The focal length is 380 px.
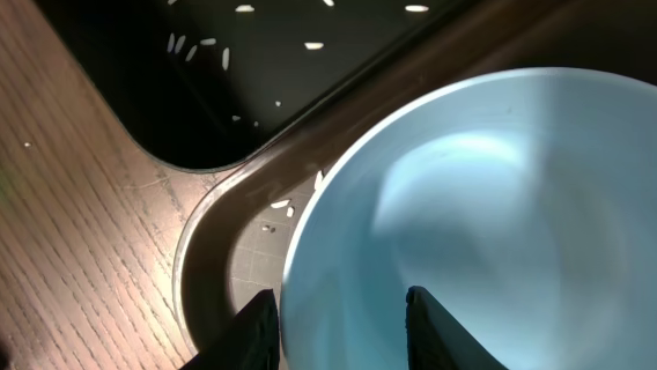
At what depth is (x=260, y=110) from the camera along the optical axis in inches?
5.43

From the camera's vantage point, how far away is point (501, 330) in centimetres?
13.0

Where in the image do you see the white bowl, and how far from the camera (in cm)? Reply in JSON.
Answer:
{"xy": [523, 209], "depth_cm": 12.2}

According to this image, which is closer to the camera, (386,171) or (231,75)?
(386,171)

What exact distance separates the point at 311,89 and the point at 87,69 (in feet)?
0.223

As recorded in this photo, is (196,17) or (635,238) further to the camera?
(196,17)

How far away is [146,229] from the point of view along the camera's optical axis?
150 mm

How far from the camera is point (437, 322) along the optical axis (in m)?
0.073

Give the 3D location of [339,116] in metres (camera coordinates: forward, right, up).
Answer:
(0.123, 0.004, 0.023)

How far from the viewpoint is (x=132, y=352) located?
15.7cm

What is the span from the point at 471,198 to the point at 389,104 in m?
0.041

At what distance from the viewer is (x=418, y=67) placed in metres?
0.119

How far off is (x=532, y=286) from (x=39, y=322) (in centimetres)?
19.8

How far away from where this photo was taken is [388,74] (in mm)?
119

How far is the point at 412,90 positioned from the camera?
12.6 centimetres

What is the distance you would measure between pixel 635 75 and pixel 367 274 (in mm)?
110

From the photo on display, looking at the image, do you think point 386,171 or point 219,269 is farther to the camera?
point 219,269

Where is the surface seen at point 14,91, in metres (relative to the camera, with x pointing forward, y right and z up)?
(0.151, -0.126, 0.038)
